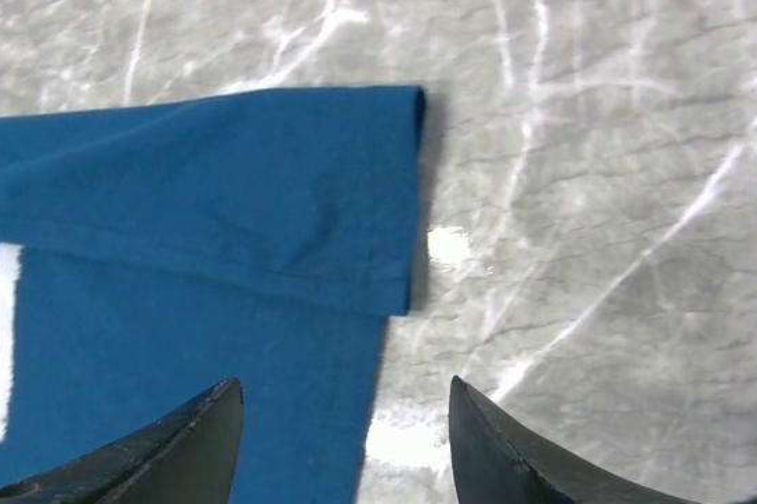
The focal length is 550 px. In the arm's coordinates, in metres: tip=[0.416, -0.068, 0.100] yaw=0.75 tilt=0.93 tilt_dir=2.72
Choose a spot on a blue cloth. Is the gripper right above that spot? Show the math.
Blue cloth: at (207, 239)
Going straight down, the gripper lands at: (448, 362)
Gap right in the picture ≈ -0.126 m
Gap up in the picture ≈ 0.057 m
Picture right, in the arm's axes = (cos(yaw), sin(yaw)) = (cos(0.75), sin(0.75)) = (0.732, 0.682)
Picture up, in the arm's axes = (-sin(yaw), cos(yaw)) = (-0.682, 0.732)
Move = gap right * picture right + gap up * picture up = -0.126 * (0.732, 0.682) + 0.057 * (-0.682, 0.732) = (-0.131, -0.044) m
Target = tip + move = (0.416, -0.068) + (-0.131, -0.044) = (0.285, -0.112) m
Length of the move = sqrt((-0.131)^2 + (-0.044)^2) = 0.138 m
Lined up (within 0.02 m)? 0.138 >= 0.02, so no
